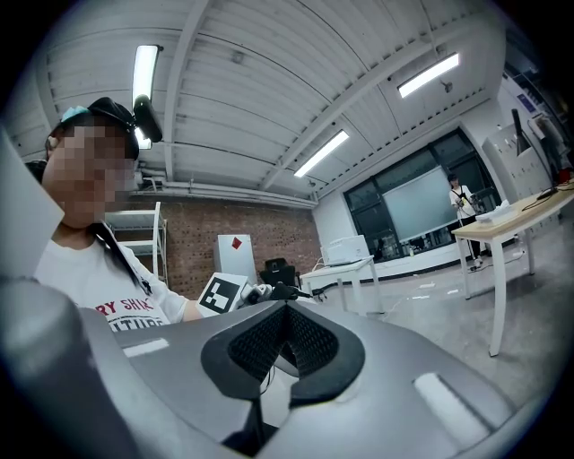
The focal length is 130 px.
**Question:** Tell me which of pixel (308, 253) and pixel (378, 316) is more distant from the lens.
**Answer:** pixel (308, 253)

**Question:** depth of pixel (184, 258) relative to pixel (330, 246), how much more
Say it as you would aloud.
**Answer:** fifty-four centimetres

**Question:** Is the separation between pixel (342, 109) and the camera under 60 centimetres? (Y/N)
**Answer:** N

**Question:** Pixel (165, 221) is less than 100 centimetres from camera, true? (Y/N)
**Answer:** N

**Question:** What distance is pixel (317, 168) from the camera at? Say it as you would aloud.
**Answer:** three hundred four centimetres

